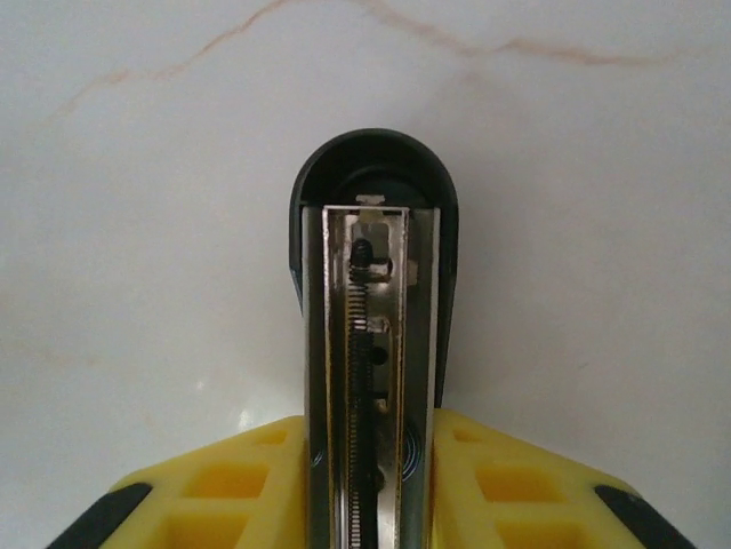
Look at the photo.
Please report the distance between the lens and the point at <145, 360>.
11.4 centimetres

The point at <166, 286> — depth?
10.9 centimetres

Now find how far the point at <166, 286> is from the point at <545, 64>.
9.7 centimetres

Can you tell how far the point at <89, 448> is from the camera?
12.1 centimetres

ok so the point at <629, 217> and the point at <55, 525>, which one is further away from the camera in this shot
the point at <55, 525>

